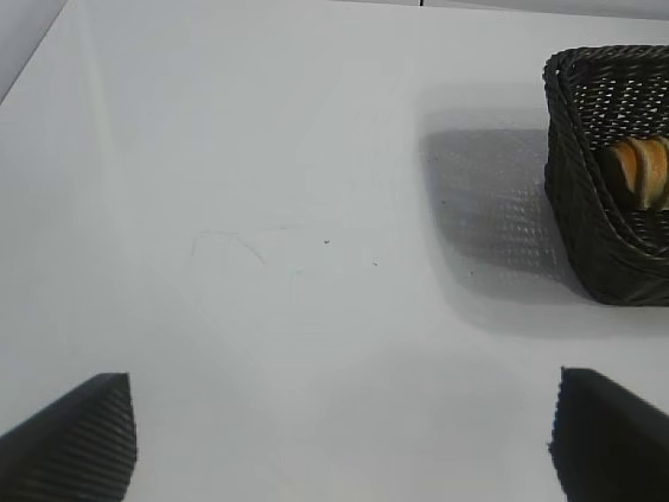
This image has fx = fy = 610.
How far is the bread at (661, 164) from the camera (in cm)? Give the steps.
True size ≈ 6.2 cm
Opposite edges: (661, 137), (661, 210)
Size in pixels = 210 - 137 = 73 px
Distance = focal length · true size / size in pixels = 610 · 6.2 / 73 = 51.8 cm
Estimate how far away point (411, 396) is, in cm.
41.2
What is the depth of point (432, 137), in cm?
56.3
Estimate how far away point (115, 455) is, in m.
0.112
